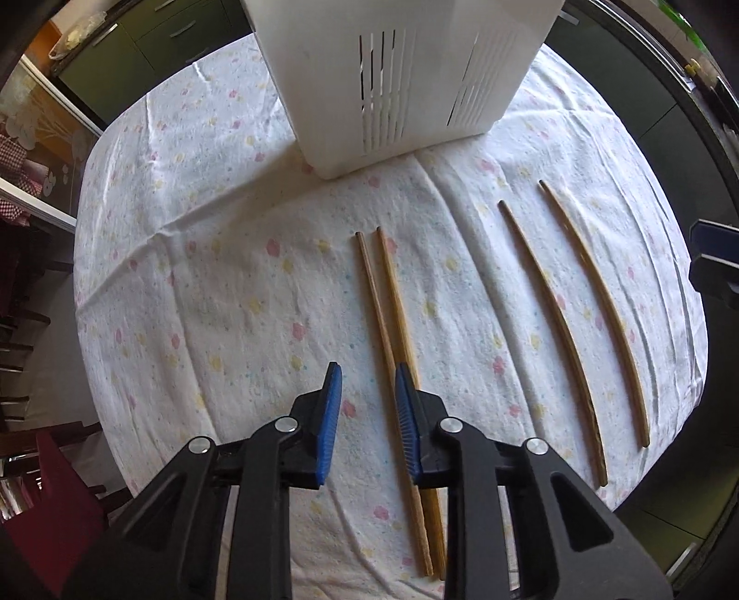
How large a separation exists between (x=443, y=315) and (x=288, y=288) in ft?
0.28

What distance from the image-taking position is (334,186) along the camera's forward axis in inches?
6.23

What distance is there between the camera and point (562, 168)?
6.27 inches

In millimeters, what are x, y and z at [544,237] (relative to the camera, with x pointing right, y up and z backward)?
(113, 42, -153)

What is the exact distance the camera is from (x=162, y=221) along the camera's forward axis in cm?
16.0

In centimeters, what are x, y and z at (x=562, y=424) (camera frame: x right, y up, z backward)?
(12.3, -7.7, -13.6)

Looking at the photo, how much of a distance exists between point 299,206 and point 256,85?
0.14 m

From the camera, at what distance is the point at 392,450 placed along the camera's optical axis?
0.14m

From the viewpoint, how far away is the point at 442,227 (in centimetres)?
15.3

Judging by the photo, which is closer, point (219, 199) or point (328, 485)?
point (328, 485)

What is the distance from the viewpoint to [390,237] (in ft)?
0.50

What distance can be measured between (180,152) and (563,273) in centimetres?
29.4

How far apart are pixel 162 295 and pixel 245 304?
6.6 centimetres

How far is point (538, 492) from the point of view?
0.155 feet

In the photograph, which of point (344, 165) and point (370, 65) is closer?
point (370, 65)

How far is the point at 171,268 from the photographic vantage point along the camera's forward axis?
155 millimetres

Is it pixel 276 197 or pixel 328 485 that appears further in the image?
pixel 276 197

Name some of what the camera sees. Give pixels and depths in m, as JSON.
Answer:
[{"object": "floral tablecloth", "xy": [222, 295], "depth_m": 0.151}]
